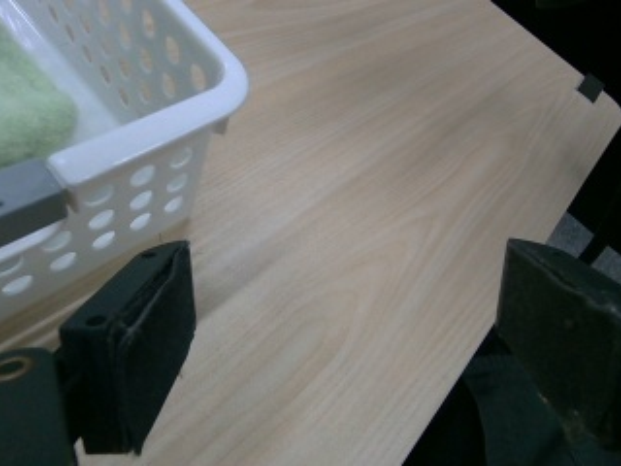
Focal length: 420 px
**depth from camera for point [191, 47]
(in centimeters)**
14cm

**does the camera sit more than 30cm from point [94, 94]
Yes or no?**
No

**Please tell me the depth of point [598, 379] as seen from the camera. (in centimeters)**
7cm

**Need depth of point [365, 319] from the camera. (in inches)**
8in

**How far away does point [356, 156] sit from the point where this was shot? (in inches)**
10in

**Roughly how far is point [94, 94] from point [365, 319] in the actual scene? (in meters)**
0.17m

